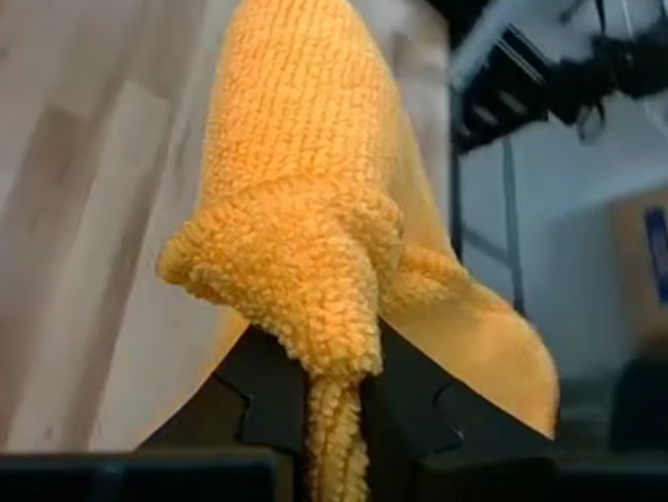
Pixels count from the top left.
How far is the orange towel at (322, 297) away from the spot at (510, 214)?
302.9 cm

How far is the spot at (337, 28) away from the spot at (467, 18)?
75.6 cm

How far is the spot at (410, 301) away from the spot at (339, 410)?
4.7 cm

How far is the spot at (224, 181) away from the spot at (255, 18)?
4.0 cm

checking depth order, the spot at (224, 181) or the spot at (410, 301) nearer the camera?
the spot at (224, 181)

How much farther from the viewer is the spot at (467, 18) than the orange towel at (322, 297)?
72.8 cm

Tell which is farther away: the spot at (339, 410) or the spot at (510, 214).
the spot at (510, 214)

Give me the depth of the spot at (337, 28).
12.0 cm

